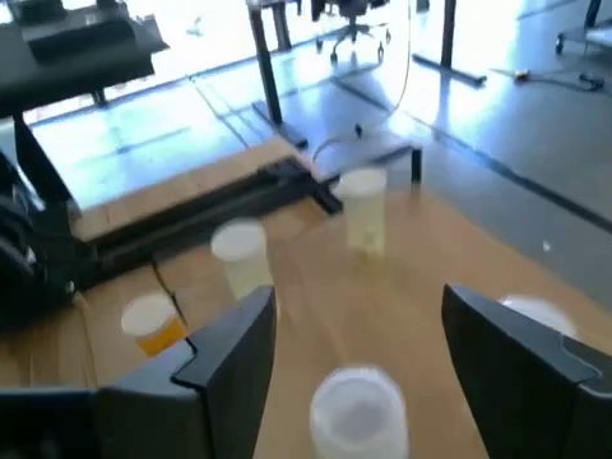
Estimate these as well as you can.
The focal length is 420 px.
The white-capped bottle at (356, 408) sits 1.9 in from the gripper's fingertips.
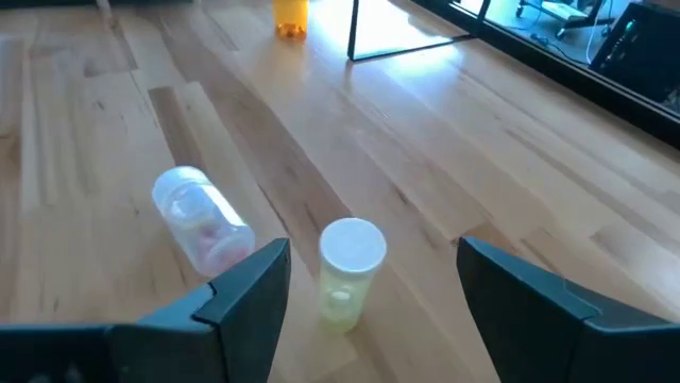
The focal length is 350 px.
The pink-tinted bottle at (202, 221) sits 4.3 in from the gripper's fingertips.
